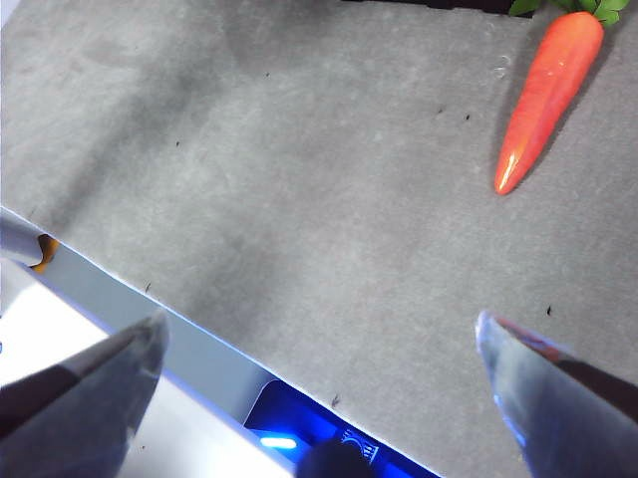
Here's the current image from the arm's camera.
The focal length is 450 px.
Input: I wonder if the surface at [44, 125] is further away from the camera than the surface at [581, 28].
[a] No [b] Yes
Output: [b]
Input: Pick the nearer of the surface at [231, 443] and the surface at [146, 245].
[a] the surface at [146, 245] [b] the surface at [231, 443]
Output: [b]
Input: Give me the range from the camera to the surface at [600, 54].
[a] 0.619 metres [b] 0.189 metres [c] 0.342 metres
Output: [c]
Input: How far does the surface at [493, 453] sit from the surface at [600, 54]?
[a] 0.300 metres [b] 0.572 metres
Output: [a]
Input: What depth would a depth sensor at the camera report for the surface at [539, 187]?
[a] 0.473 metres [b] 0.685 metres [c] 0.327 metres
Output: [c]
Input: Check whether the distance from the camera to the surface at [493, 453] exceeds 0.1 metres.
[a] Yes [b] No
Output: [a]
